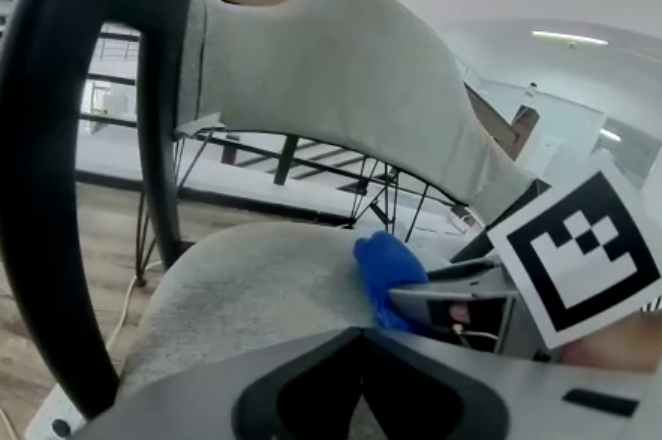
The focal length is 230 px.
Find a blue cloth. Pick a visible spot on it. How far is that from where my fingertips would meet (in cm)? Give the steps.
Where the fingertips would meet: at (372, 324), depth: about 11.0 cm
Blue cloth: at (385, 262), depth: about 20.3 cm
Forward = object depth - fingertip depth = 20.3 - 11.0 = 9.3 cm
Right of the fingertips: about 1.8 cm
Down from the fingertips: about -1.5 cm
Distance = sqrt(forward^2 + right^2 + down^2) = sqrt(9.3^2 + 1.8^2 + (-1.5)^2) = 9.6 cm
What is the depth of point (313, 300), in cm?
17.7
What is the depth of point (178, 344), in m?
0.10
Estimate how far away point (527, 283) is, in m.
0.08
